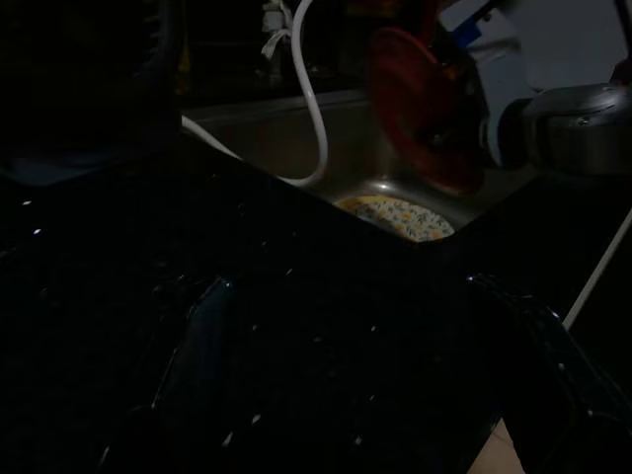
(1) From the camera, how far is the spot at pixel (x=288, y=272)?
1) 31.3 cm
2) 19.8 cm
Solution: 2
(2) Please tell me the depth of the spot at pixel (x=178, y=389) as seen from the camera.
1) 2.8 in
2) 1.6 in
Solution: 1
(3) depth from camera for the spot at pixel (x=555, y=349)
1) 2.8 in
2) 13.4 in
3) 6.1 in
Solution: 1
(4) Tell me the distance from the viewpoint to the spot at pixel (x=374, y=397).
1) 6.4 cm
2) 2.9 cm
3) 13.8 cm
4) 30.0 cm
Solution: 3
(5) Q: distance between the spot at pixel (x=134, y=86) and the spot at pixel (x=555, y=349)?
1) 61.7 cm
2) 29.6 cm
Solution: 2
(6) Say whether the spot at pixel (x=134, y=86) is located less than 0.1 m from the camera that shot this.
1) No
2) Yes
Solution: 1
